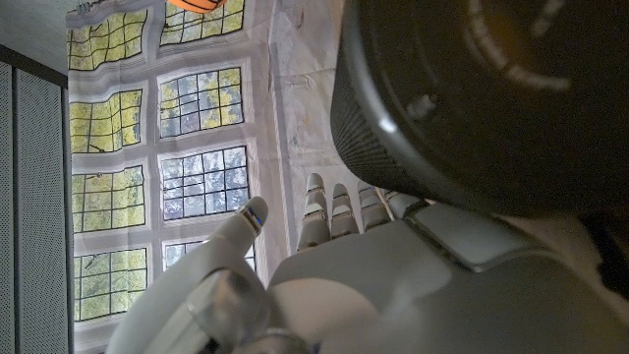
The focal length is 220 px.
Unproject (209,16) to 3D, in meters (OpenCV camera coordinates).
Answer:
(-0.330, -0.505, 0.722)

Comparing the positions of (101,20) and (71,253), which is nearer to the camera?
(101,20)

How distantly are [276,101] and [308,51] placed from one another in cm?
17.0

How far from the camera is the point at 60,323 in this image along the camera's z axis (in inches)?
40.65

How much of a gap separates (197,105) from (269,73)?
0.244 meters

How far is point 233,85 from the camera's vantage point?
2.192ft

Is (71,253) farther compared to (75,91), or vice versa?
(71,253)

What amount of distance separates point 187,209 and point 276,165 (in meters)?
0.293

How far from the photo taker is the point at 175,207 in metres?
0.653

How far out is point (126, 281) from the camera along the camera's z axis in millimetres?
669

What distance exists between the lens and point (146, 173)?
67.9 cm

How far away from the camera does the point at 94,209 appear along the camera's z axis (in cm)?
69.1

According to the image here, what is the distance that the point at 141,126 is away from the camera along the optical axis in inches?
27.52

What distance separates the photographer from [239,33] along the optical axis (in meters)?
0.695

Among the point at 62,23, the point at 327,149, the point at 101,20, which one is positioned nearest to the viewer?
the point at 327,149

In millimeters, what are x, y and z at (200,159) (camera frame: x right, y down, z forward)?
(-326, -63, 656)

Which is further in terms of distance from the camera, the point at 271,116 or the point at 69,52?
the point at 69,52

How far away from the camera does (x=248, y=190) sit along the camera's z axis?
0.625 m

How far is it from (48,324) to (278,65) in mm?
1507

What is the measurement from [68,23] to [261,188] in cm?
97.0

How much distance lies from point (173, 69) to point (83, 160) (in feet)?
1.313

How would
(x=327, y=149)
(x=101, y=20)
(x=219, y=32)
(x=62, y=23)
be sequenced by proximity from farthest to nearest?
(x=62, y=23) > (x=101, y=20) > (x=219, y=32) > (x=327, y=149)

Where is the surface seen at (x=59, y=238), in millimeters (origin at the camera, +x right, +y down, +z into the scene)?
(-1266, 259, 1107)
